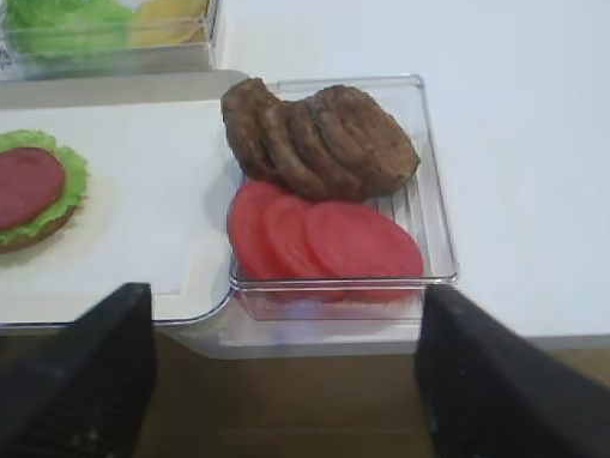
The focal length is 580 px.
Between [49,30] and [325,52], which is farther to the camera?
[325,52]

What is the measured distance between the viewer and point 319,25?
588 millimetres

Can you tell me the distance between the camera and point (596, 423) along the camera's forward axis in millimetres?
69

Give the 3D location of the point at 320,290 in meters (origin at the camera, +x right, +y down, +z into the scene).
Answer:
(0.009, 0.036, 0.343)

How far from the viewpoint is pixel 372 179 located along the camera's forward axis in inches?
15.51

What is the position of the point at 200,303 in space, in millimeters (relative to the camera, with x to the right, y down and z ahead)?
(-68, 49, 382)

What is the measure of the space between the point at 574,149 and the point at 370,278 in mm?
229

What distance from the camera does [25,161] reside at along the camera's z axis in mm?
439

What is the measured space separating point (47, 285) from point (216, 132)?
0.182 m

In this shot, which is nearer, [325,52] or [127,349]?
[127,349]

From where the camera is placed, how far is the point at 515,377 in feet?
0.269

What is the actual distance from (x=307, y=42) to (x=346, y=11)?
0.068 m

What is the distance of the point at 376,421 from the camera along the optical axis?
1144 mm

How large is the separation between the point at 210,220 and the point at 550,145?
27.0 centimetres

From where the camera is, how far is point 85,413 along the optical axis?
86mm

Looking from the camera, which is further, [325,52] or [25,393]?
[325,52]

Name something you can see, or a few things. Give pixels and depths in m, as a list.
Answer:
- hamburger (7, 191): 0.419 m

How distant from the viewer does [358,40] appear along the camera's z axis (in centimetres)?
56.9
